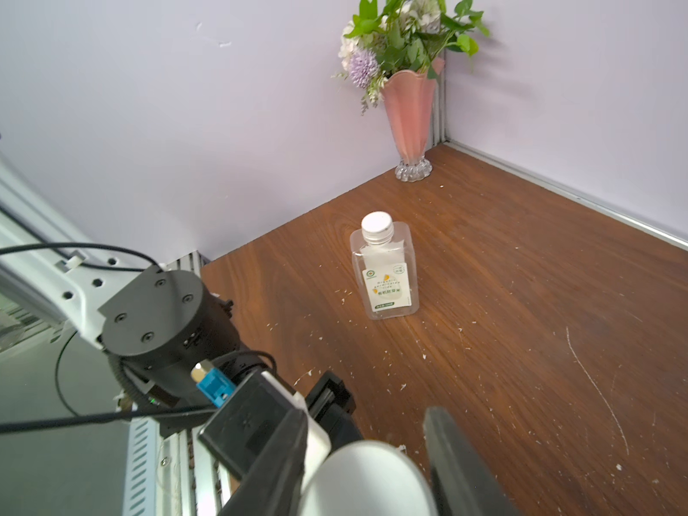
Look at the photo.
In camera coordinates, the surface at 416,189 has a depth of 0.678 meters.
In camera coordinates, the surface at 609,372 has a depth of 0.331 meters.
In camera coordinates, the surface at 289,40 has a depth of 0.559 meters.
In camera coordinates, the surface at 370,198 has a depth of 0.696 meters.
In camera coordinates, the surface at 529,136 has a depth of 0.585 meters.
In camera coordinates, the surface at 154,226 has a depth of 0.623 meters.
